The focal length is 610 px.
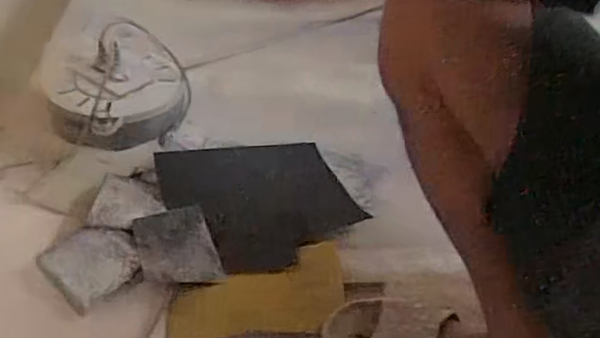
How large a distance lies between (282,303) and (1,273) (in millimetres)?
357

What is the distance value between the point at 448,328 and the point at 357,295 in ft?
0.379

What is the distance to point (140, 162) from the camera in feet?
3.147

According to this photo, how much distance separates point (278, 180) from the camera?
93.8 cm

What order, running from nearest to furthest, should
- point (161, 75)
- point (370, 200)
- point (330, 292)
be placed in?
point (330, 292) → point (370, 200) → point (161, 75)

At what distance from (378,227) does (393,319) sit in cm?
20.8

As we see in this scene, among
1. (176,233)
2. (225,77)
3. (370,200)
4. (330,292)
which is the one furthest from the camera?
(225,77)

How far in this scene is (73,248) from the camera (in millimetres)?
795

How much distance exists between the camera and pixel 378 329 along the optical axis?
690 mm

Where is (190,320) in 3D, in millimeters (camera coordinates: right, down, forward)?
(-130, 180, 733)

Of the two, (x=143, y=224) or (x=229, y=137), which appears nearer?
(x=143, y=224)

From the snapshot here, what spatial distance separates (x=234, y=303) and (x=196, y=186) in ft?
0.701

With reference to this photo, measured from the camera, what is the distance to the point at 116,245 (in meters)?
0.805

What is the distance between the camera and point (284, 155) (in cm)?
98.6

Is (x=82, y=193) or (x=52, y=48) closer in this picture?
(x=82, y=193)

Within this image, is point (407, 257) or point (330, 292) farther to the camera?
point (407, 257)

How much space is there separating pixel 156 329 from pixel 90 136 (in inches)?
15.28

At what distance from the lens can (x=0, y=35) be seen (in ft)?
4.266

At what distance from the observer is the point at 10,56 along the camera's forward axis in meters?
1.274

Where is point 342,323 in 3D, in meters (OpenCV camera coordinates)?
(0.049, 0.179, 0.711)

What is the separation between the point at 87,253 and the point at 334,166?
1.313 ft

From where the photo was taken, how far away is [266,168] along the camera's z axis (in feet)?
3.176

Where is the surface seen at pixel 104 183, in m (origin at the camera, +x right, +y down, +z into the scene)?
(-0.281, 0.020, 0.883)
